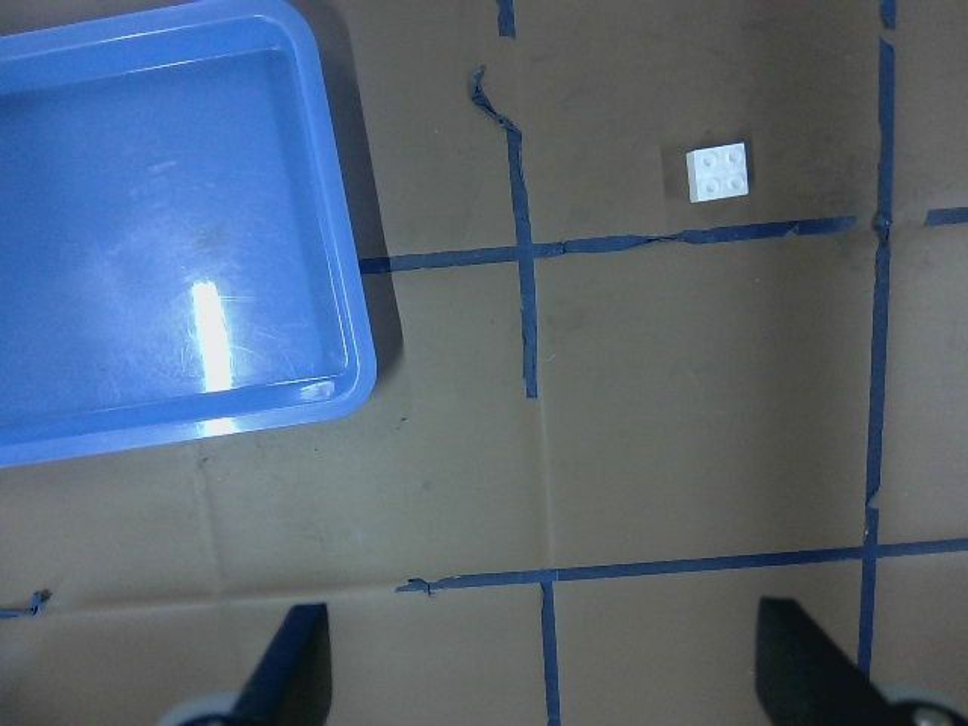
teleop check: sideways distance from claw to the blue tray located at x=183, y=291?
Left: 22.0 centimetres
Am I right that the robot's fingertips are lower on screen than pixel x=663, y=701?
No
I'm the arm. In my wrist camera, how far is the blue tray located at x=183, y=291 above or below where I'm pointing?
Up: 7.1 centimetres
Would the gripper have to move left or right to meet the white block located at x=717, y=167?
Right
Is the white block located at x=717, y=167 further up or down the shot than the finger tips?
Up
